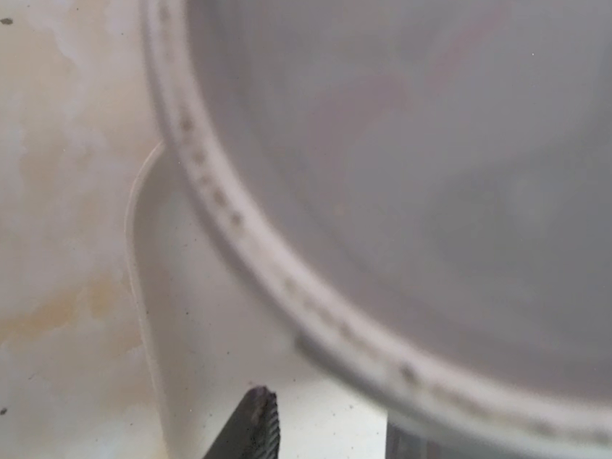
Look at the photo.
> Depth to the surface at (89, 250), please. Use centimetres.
~17.2 cm
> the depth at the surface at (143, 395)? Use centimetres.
~17.0 cm
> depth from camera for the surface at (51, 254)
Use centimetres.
~17.3 cm
